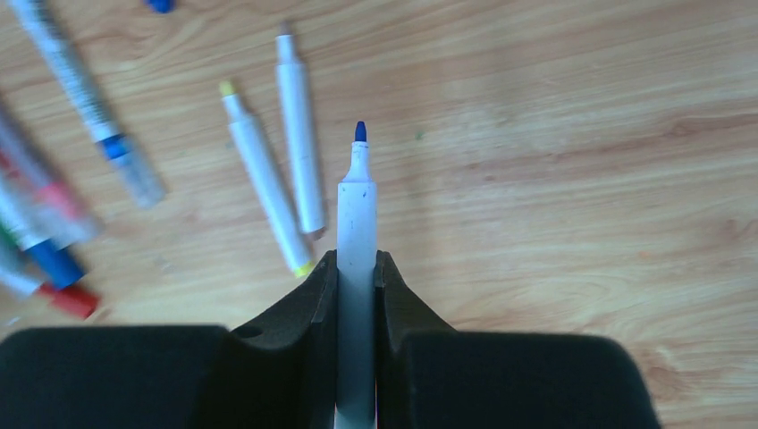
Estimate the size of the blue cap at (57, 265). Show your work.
Actual size ~ 3.1 cm
Opposite edges: (39, 243), (73, 283)
Apparent size = sqrt((73 - 39)**2 + (283 - 243)**2) = 52 px
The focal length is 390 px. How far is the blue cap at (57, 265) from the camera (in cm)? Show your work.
Depth = focal length * actual size / apparent size = 390 * 3.1 / 52 = 23.2 cm
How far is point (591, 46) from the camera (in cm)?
17.4
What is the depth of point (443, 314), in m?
0.230
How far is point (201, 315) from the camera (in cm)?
25.3
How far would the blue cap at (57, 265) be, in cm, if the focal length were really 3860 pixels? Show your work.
Depth = focal length * actual size / apparent size = 3860 * 3.1 / 52 = 230.1 cm
